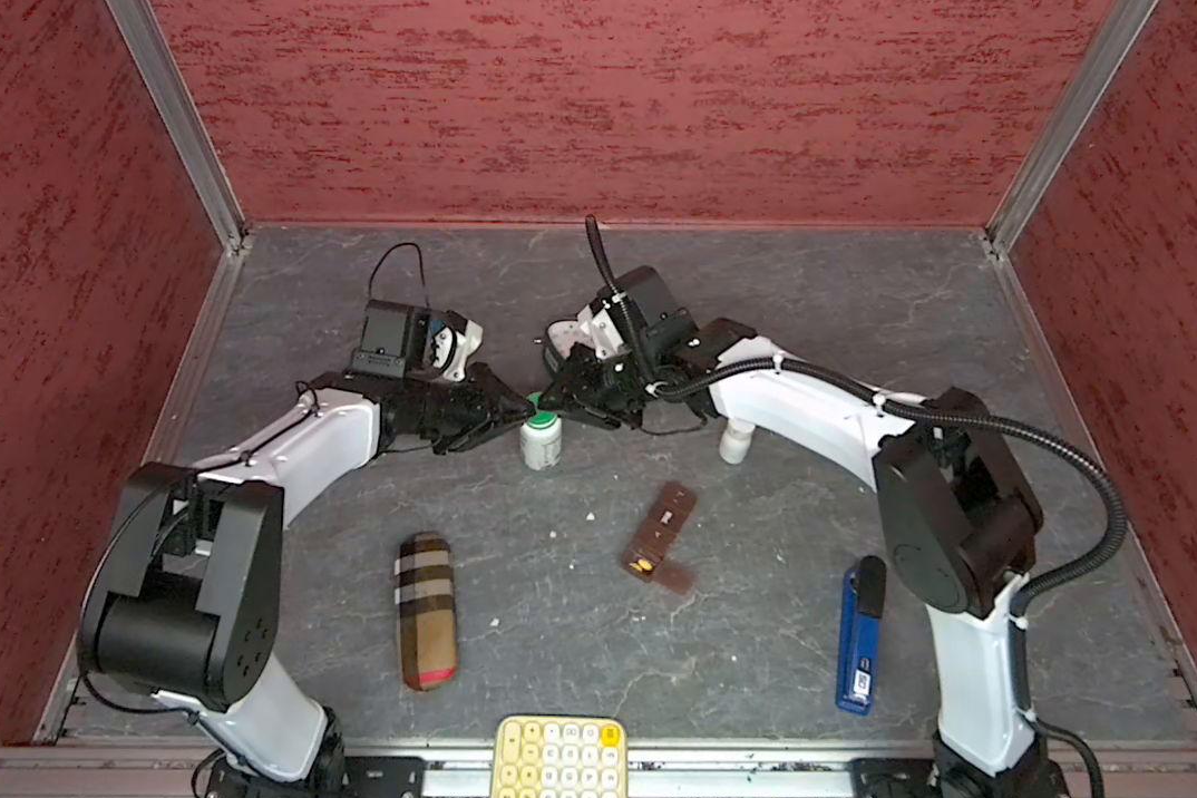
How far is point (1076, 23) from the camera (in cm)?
100.6
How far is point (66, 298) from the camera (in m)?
0.895
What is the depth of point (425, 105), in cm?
109.9
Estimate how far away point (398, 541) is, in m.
0.921
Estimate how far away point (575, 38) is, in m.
1.011
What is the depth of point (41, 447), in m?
0.844
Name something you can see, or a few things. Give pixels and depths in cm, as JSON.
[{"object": "small white pill bottle", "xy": [735, 440], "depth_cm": 95.9}, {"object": "plaid glasses case", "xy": [426, 562], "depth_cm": 87.9}]
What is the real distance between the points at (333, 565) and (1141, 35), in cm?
114.3
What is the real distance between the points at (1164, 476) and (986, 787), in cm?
48.7
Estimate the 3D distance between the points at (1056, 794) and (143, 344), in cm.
113.2
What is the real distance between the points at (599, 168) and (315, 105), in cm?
40.3
